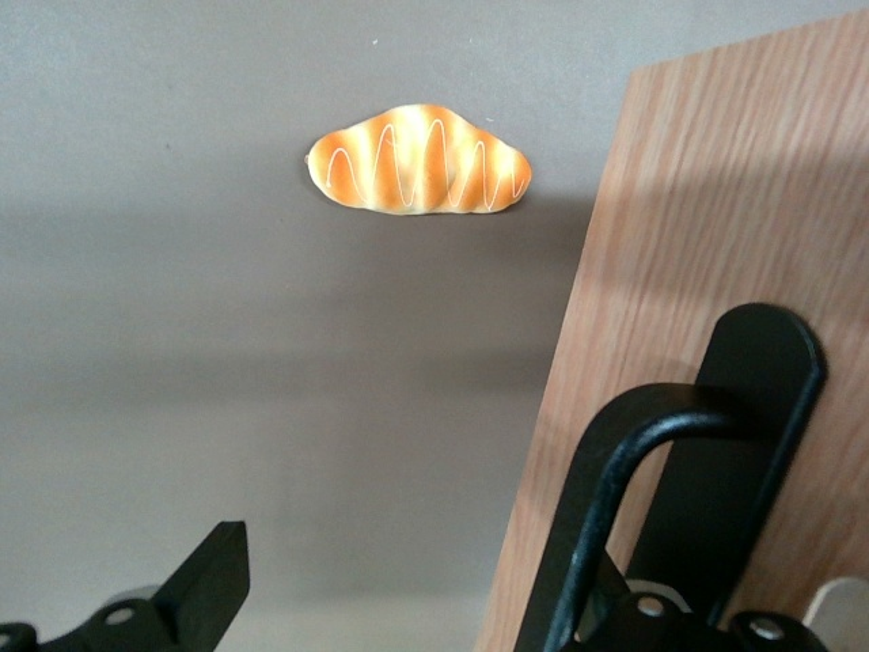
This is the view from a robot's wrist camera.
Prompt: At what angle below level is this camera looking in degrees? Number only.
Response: 69

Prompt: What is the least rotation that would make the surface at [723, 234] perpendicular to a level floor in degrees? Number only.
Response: 7

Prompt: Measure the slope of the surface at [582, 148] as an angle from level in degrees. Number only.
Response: 0

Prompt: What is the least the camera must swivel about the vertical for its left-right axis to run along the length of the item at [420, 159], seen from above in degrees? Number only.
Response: 2

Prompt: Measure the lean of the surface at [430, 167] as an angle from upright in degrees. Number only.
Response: 84

